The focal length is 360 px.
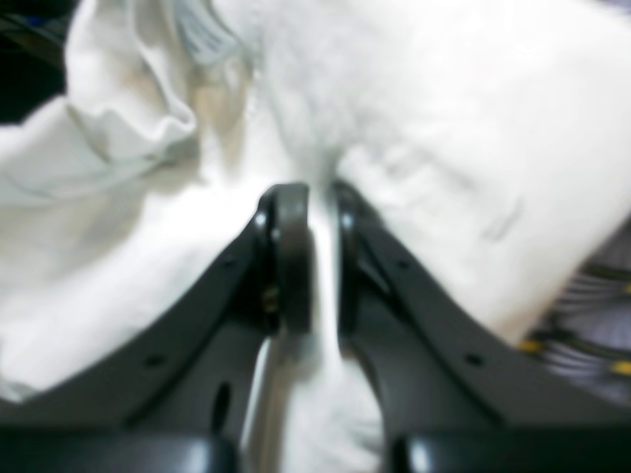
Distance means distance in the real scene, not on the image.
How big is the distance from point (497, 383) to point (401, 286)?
0.092 ft

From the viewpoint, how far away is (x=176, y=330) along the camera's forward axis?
66 millimetres

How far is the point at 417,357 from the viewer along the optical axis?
64 mm

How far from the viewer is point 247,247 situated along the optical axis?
3.58 inches

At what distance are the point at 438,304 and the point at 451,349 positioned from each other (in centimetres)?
1.3

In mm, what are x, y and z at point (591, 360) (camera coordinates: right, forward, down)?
(91, 117, 41)

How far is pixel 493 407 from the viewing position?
0.047 metres

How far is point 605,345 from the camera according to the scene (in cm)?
11.6

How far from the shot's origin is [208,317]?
6.9cm

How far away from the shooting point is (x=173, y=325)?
67 mm

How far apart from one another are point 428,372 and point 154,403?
1.67 inches

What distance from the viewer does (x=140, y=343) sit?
6.3cm

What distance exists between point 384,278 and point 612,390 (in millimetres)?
96

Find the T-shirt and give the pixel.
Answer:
[94, 217]

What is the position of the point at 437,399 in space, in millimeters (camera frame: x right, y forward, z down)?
(18, 54, 25)
